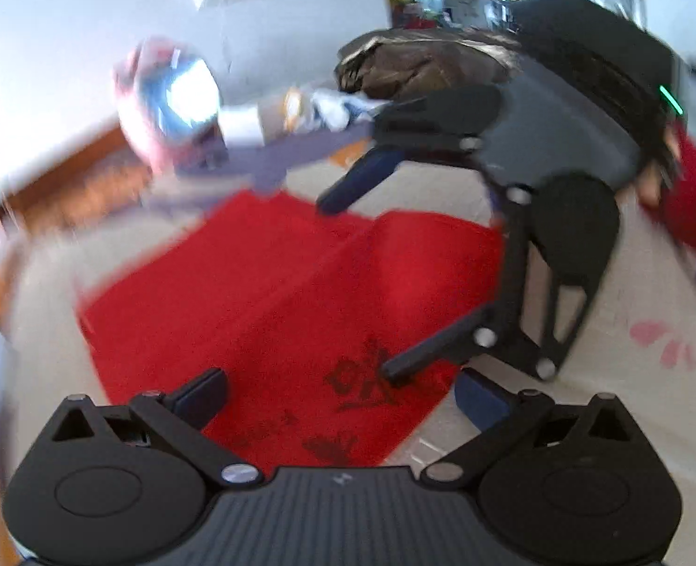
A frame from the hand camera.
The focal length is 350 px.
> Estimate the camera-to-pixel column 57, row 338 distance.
21.1 centimeters.
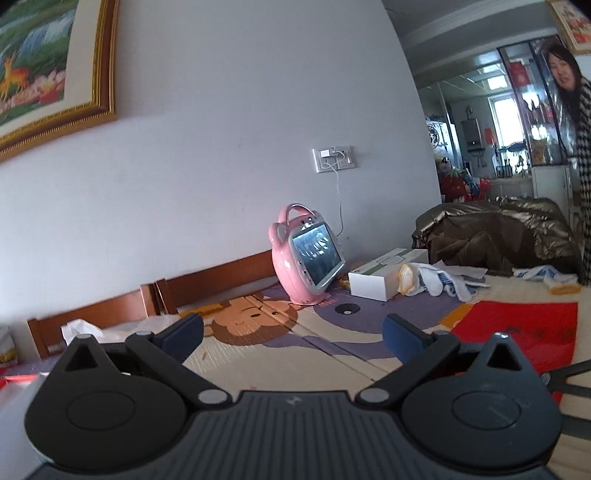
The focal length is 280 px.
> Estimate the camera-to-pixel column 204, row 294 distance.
72.2 centimeters.
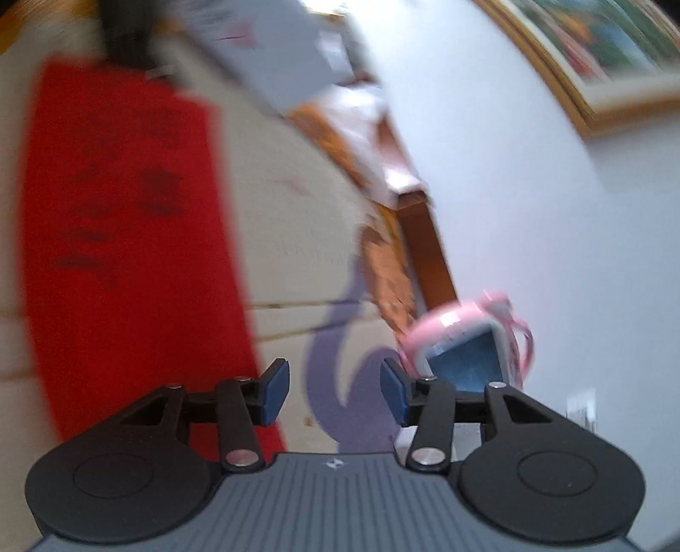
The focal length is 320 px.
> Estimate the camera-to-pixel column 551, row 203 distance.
60.3 centimeters.
